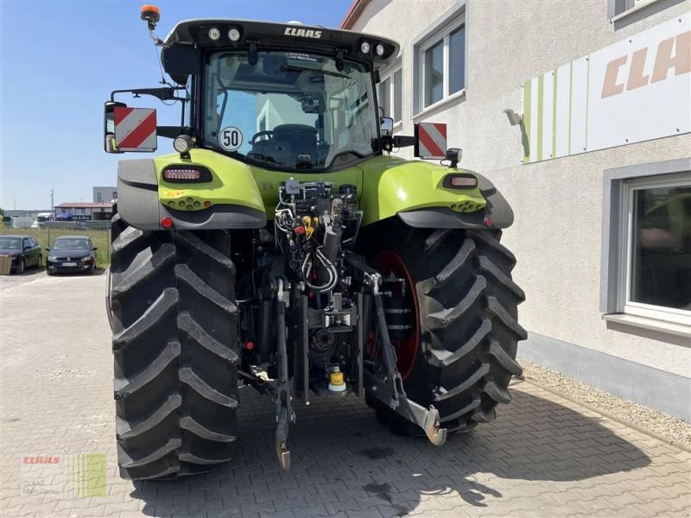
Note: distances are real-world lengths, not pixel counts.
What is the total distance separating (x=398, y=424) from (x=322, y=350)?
90 cm

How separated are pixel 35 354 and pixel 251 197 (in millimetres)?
5523

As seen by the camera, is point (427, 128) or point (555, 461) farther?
point (427, 128)

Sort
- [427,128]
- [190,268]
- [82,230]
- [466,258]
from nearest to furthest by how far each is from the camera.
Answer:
1. [190,268]
2. [466,258]
3. [427,128]
4. [82,230]

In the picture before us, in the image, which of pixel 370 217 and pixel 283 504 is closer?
pixel 283 504

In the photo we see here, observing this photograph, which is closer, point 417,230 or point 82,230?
point 417,230

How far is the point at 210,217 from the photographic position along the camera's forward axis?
2883 mm

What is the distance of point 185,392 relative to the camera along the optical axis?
288 cm

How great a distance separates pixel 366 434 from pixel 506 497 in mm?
1191

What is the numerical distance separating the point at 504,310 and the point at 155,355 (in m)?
2.08

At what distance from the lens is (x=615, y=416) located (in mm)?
4562

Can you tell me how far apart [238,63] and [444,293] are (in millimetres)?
2049

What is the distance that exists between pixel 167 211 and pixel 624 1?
4499mm

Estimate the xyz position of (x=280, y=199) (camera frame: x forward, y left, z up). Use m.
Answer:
(3.51, 0.41, 0.37)

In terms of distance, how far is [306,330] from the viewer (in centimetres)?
332

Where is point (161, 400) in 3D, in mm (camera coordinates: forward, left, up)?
(2863, 943, -722)

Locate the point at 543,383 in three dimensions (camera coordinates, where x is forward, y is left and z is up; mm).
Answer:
(5504, -1948, -1226)

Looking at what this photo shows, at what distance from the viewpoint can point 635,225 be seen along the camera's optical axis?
5.07m

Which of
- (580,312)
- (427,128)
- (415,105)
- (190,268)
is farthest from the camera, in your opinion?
(415,105)

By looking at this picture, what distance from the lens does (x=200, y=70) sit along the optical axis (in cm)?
373

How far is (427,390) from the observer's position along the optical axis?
3.55 m

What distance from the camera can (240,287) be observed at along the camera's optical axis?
3727 millimetres

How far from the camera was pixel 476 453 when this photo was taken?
376 cm
